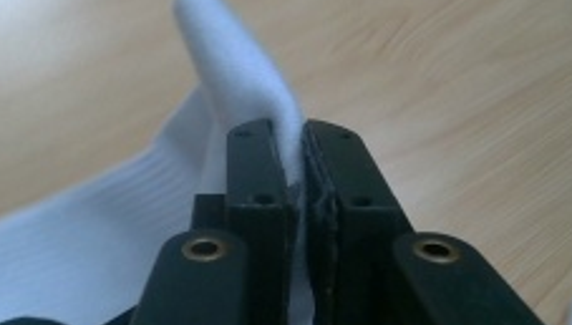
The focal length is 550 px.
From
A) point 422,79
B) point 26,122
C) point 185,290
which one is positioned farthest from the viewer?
point 422,79

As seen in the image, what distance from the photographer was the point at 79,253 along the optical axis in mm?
199

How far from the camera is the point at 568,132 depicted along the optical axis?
0.291 meters

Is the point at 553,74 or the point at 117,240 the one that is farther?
the point at 553,74

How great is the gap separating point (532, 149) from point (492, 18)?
3.75 inches

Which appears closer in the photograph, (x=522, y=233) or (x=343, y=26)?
(x=522, y=233)

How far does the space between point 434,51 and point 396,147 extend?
0.245 feet

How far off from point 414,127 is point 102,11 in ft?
0.540

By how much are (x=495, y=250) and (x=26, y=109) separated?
0.690 feet

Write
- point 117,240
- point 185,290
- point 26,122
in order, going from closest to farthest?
point 185,290 → point 117,240 → point 26,122

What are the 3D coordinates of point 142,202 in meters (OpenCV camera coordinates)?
(-0.057, 0.016, 0.214)

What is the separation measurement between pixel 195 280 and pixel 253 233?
0.052 feet

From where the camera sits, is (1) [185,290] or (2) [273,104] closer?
(1) [185,290]

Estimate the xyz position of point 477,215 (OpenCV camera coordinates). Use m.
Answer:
(0.085, 0.024, 0.248)

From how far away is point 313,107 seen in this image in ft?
0.865

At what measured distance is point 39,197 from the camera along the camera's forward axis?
0.682ft

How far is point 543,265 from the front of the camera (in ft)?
0.789

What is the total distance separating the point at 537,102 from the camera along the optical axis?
0.299 meters

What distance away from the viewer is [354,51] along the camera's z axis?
0.956 feet

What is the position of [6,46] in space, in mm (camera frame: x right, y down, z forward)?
(-129, -53, 245)

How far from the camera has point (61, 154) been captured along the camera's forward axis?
0.724ft

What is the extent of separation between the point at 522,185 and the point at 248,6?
165mm

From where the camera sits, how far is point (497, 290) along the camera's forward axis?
0.069 meters
